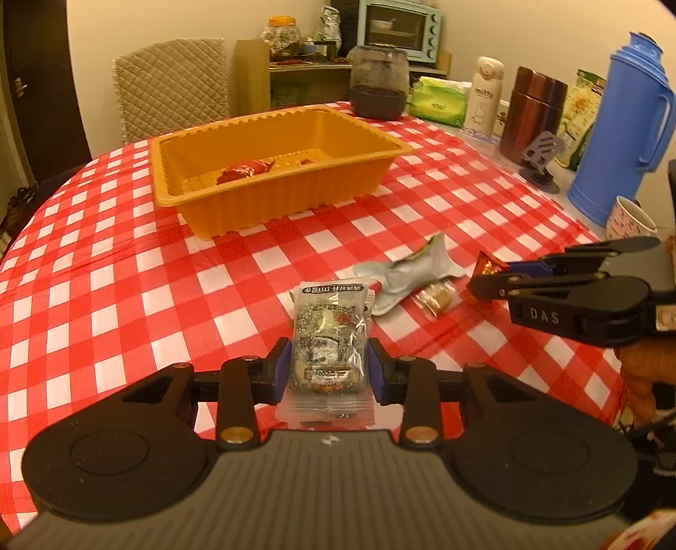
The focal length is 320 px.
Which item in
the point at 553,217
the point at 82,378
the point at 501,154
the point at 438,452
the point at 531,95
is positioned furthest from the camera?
the point at 501,154

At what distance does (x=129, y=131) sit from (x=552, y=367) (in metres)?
1.301

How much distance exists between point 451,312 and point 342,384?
0.505 feet

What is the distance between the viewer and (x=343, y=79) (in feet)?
4.616

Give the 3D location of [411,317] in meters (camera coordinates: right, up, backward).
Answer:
(0.066, -0.041, -0.246)

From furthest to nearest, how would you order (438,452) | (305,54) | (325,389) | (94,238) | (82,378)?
(305,54), (94,238), (82,378), (325,389), (438,452)

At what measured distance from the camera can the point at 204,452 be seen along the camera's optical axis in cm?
5.2

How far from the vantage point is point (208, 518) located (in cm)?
3.5

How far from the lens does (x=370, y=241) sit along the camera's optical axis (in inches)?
12.35

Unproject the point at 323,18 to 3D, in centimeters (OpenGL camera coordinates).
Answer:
(-2.7, 113.9, -111.9)

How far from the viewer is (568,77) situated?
730mm

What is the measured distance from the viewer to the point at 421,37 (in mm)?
1150

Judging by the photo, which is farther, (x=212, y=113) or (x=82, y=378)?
(x=212, y=113)

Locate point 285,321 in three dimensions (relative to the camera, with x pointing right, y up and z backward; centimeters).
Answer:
(-3.4, -4.2, -24.0)

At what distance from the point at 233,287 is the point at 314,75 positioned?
4.765 feet

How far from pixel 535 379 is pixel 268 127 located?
0.450m

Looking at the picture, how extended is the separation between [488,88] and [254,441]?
69.6cm

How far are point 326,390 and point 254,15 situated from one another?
4.968 ft

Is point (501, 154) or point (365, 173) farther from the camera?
point (501, 154)

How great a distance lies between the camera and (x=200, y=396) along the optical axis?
3.48 inches

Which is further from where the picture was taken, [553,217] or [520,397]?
[553,217]

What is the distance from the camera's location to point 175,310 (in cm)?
23.9

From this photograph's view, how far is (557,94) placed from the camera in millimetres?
413
